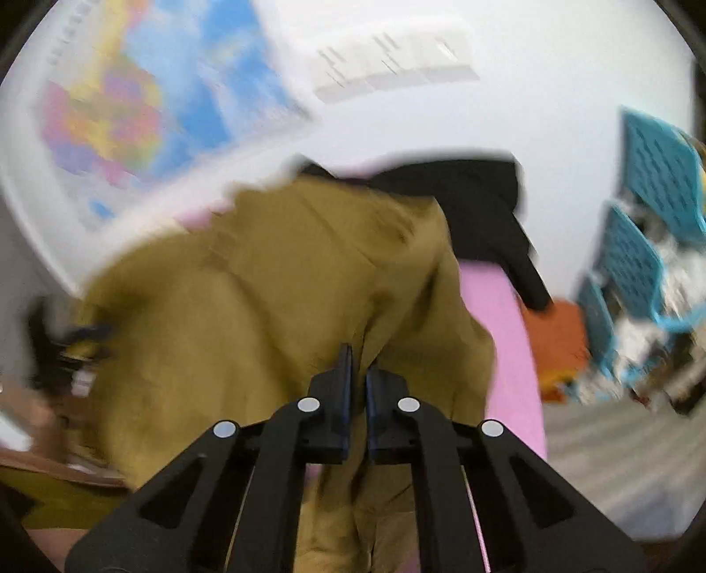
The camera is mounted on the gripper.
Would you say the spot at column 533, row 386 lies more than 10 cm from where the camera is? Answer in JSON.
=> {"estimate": true}
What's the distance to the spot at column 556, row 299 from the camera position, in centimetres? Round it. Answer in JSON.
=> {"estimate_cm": 64}
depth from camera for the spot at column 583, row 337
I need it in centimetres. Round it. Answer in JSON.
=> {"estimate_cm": 56}
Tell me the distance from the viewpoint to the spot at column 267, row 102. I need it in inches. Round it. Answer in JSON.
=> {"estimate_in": 15}
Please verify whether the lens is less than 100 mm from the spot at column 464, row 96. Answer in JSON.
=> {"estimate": false}
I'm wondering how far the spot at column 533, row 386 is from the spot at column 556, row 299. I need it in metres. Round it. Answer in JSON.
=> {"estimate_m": 0.65}
